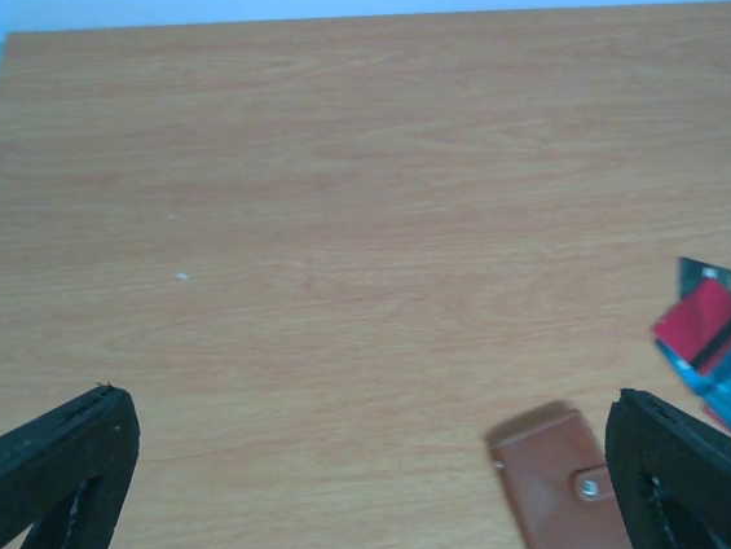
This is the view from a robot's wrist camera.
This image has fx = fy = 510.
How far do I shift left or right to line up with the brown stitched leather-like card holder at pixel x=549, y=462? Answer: 0.132m to the right.
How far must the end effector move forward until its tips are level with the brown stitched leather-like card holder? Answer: 0.198m.
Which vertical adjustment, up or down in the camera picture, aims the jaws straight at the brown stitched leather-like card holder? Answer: Down.
